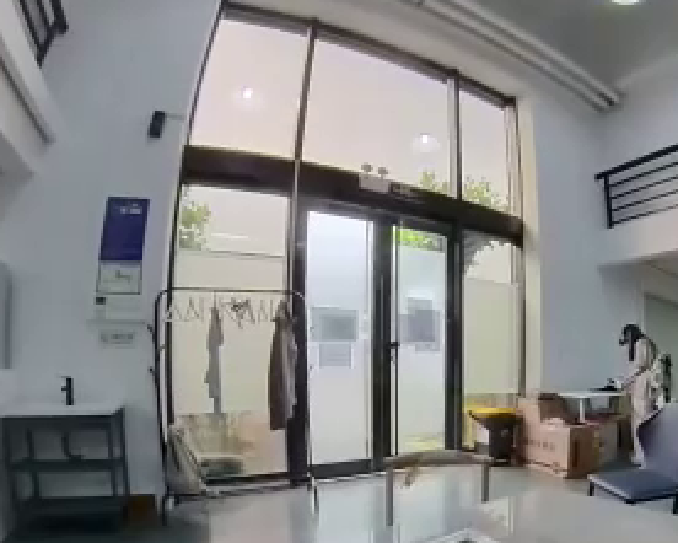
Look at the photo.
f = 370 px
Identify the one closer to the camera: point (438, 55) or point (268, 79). point (268, 79)
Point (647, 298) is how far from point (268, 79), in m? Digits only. 5.16
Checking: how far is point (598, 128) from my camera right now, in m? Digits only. 4.31
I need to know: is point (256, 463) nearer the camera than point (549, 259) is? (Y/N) Y
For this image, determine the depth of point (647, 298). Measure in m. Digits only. 4.04
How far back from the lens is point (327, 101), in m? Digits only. 3.43
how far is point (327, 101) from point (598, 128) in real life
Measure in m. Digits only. 3.58
